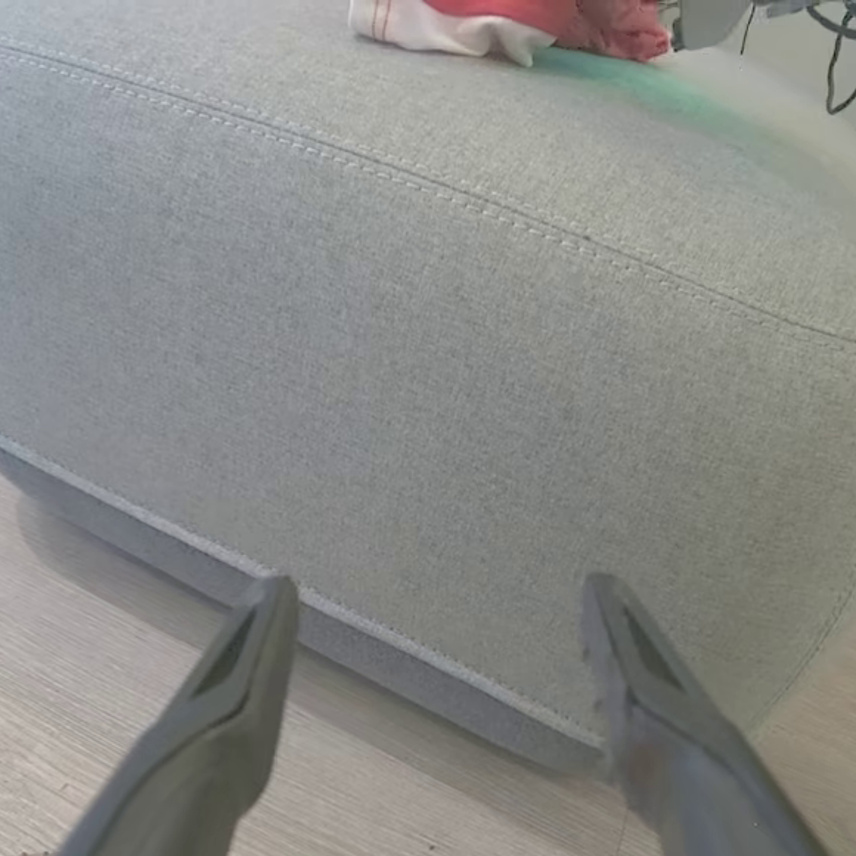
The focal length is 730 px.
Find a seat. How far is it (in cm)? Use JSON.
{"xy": [406, 338], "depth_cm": 29.3}
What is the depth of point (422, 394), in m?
0.30
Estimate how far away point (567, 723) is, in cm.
36.3
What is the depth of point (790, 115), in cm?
43.1
